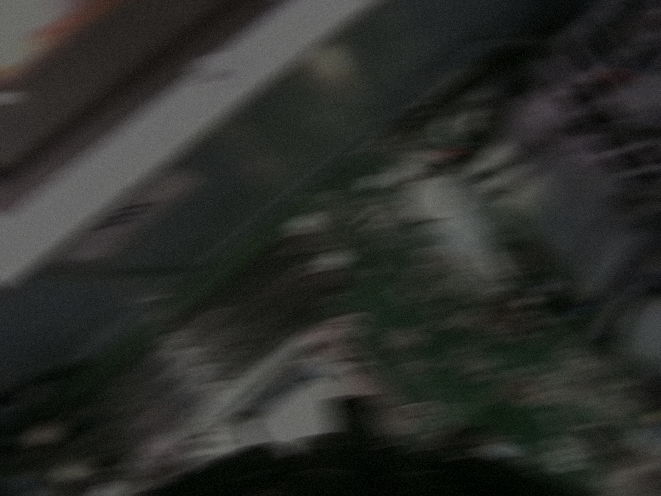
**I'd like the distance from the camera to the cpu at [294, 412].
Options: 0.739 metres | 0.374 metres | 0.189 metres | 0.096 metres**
0.189 metres

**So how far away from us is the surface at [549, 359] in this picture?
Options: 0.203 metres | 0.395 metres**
0.203 metres

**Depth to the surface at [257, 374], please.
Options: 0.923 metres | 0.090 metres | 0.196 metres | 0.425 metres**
0.196 metres

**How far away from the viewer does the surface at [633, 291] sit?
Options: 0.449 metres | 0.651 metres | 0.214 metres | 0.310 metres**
0.214 metres

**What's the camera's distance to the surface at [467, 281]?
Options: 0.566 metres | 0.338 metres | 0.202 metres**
0.202 metres

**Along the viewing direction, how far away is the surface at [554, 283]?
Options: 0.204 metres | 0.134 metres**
0.204 metres

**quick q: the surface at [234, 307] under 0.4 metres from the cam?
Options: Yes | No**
Yes

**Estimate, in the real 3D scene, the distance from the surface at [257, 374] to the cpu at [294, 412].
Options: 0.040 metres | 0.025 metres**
0.025 metres

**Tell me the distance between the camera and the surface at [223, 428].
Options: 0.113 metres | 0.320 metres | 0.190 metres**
0.190 metres

